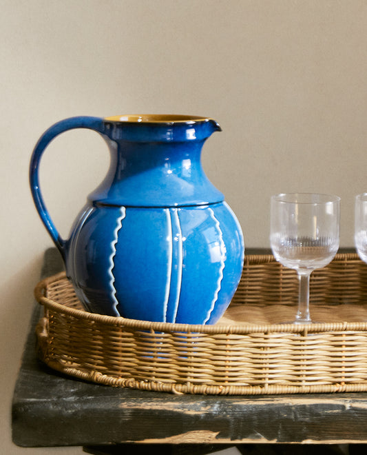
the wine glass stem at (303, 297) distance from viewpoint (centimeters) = 109.6
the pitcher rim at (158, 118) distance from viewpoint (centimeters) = 102.8
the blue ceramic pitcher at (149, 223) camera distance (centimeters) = 94.6
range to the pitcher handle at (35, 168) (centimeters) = 99.8
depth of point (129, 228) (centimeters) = 94.6
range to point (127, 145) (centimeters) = 96.8
